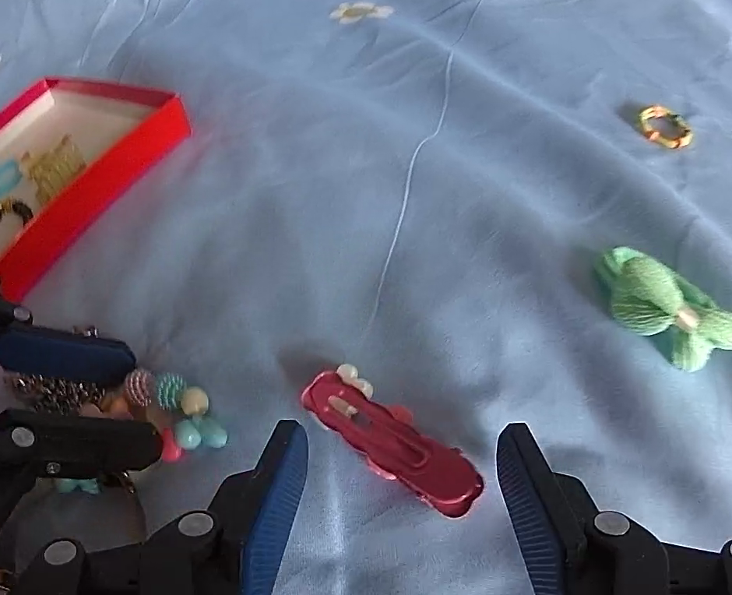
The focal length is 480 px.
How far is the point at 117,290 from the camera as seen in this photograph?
7.53 inches

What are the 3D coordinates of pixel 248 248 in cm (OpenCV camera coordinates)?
(-4.8, -2.0, 19.0)

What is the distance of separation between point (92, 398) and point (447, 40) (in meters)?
0.273

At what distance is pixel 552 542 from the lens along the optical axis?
72mm

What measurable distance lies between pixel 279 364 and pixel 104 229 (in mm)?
135

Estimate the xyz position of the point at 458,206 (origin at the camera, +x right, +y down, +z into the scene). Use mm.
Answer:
(35, -35, 178)

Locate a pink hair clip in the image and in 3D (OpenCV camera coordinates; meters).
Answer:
(388, 445), at (0.006, 0.040, 0.125)

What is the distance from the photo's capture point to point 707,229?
141mm

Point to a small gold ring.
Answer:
[665,125]

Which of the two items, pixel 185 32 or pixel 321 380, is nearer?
pixel 321 380

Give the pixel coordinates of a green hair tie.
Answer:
(669,308)

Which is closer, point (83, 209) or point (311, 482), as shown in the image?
point (311, 482)

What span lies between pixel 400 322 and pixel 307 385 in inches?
1.45

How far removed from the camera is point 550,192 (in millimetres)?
174

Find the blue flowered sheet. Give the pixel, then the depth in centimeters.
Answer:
[466, 8], 28.2 centimeters

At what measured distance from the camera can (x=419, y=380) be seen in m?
0.145

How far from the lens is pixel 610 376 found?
0.130 m

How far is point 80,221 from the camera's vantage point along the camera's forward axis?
216mm

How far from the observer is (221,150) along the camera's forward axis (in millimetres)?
235

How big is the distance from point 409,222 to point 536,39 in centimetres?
17.7

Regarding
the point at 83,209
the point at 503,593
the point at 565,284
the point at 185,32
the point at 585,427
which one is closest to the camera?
the point at 503,593
